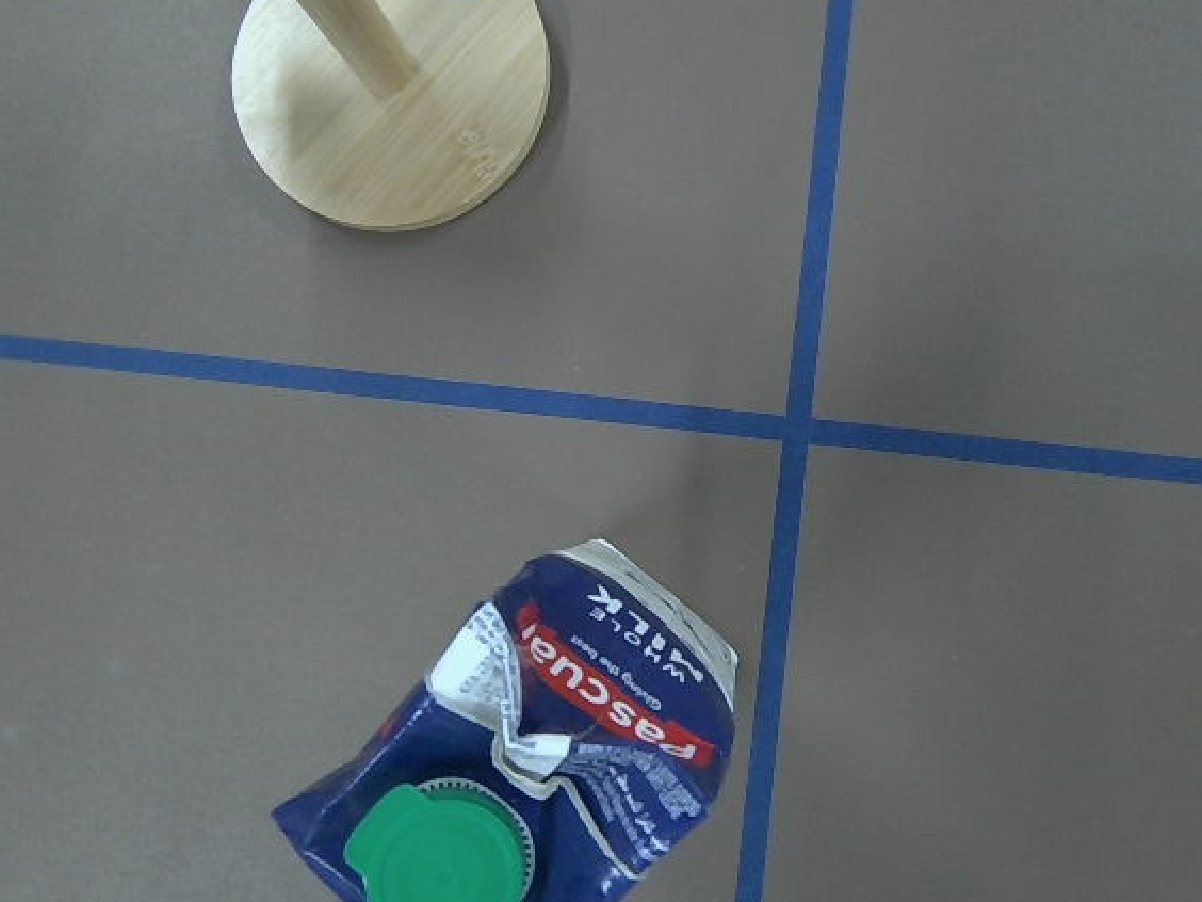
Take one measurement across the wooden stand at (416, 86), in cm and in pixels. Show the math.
Real span ≈ 12.6 cm
Endpoints: (233, 86), (548, 86)
Apparent span = 548 - 233 = 315 px
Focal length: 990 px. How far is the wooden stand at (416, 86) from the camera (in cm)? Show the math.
Depth = focal length · real span / apparent span = 990 · 12.6 / 315 = 39.6 cm
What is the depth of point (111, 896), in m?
0.390
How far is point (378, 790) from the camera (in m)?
0.200
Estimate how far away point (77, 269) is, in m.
0.405
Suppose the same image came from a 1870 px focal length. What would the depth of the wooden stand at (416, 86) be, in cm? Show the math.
Depth = focal length · real span / apparent span = 1870 · 12.6 / 315 = 74.8 cm
